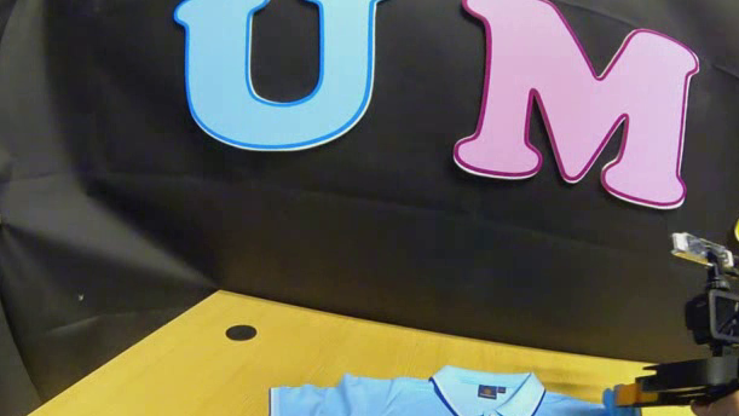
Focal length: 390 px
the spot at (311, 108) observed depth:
20in
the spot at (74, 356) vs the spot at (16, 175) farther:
the spot at (74, 356)
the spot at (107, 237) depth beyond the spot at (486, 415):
9in
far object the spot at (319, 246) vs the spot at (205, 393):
the spot at (319, 246)
